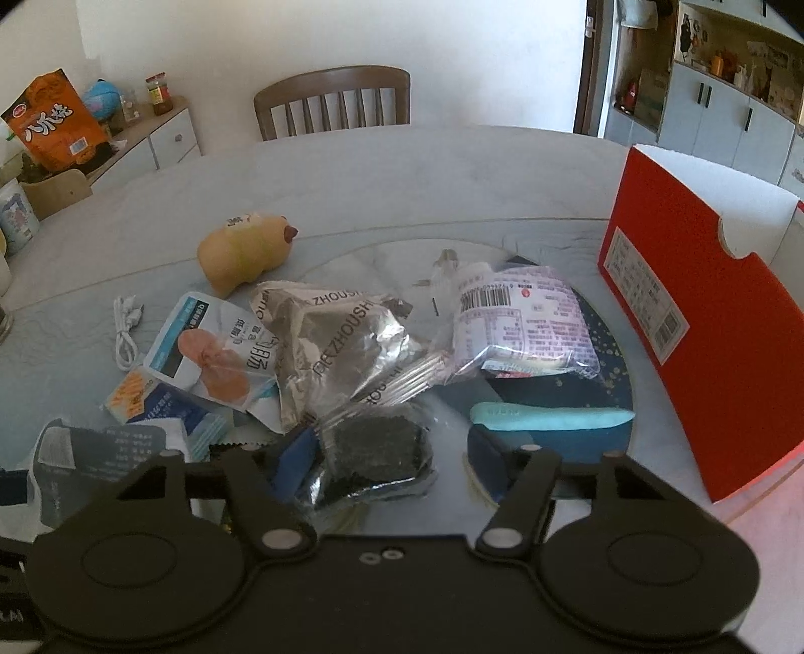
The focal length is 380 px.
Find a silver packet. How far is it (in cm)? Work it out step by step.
Pixel: (344, 341)
Edge pixels: (278, 355), (401, 322)
Apparent size = sqrt((401 - 278)**2 + (355 - 322)**2) = 127 px
True size ~ 6.5 cm
Depth = focal length * true size / apparent size = 380 * 6.5 / 127 = 19.4 cm
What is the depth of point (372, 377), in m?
0.184
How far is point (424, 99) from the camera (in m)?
1.002
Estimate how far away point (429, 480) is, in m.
0.161
